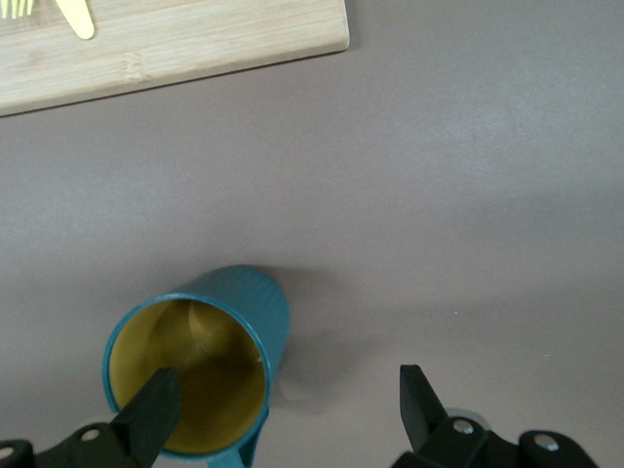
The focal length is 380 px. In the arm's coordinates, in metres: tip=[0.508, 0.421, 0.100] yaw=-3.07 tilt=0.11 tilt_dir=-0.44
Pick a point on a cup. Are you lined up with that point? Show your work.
Cup: at (217, 329)
Spot straight below the gripper: (311, 312)
Error right in the picture ≈ -0.066 m
Error up in the picture ≈ -0.011 m
Picture right, in the arm's axes = (cos(yaw), sin(yaw)) = (cos(-3.07), sin(-3.07)) = (-0.997, -0.072)
Picture up, in the arm's axes = (-sin(yaw), cos(yaw)) = (0.072, -0.997)
Move = error right × picture right + error up × picture up = -0.066 × (-0.997, -0.072) + (-0.011) × (0.072, -0.997) = (0.065, 0.016) m
Goal = tip + move = (0.508, 0.421) + (0.065, 0.016) = (0.573, 0.437) m
Length of the move = √(0.065² + 0.016²) = 0.067 m
Lined up (within 0.02 m)? 0.067 ≥ 0.02, so no
